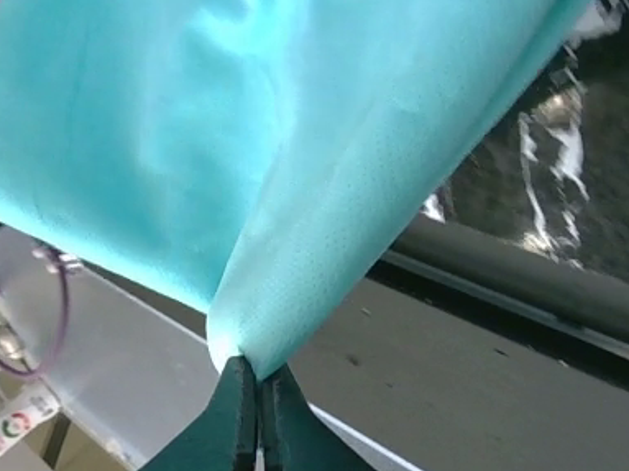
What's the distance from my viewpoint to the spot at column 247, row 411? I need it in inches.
The camera is 4.2 in from the spot at column 247, row 411.
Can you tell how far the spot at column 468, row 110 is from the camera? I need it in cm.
14.2 cm from the camera.
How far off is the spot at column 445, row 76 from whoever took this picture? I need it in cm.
Roughly 14.0 cm from the viewpoint.
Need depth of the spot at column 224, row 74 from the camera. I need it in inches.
Close to 8.8 in.
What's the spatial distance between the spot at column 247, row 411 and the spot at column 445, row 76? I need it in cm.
Best guess: 8.1 cm.
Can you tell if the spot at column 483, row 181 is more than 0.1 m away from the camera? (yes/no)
yes
